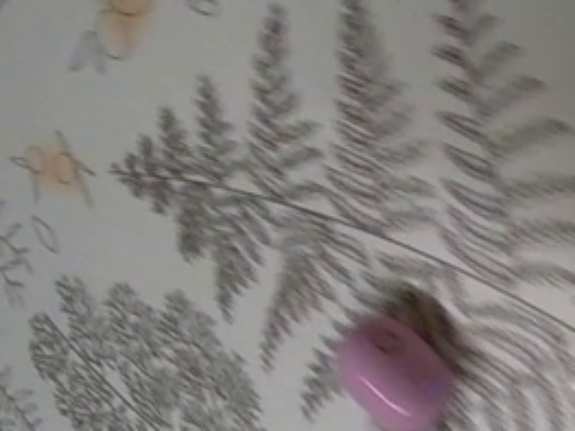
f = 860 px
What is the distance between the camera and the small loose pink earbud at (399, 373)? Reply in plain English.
The small loose pink earbud at (399, 373) sits about 5.5 in away.
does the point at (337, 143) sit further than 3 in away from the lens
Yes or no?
yes
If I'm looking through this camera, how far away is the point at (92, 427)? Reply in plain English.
It's roughly 8.1 in from the lens.
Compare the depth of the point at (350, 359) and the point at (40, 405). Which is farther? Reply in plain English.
It would be the point at (40, 405).
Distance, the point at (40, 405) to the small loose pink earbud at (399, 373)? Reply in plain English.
Roughly 4.4 in.
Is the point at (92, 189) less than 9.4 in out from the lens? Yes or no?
yes
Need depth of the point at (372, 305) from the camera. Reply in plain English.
That's 6.0 in.
